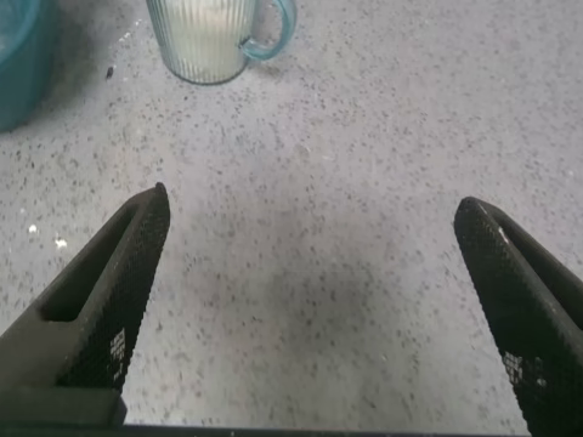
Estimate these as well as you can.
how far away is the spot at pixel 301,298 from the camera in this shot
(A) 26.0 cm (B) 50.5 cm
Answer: A
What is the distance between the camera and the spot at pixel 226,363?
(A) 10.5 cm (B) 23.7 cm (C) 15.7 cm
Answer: B
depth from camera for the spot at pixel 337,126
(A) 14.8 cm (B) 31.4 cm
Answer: B
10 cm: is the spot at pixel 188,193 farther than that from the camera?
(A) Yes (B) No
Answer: A
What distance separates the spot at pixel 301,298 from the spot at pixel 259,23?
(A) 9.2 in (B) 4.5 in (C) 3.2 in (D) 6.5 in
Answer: A
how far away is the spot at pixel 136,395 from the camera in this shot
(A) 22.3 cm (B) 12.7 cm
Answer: A
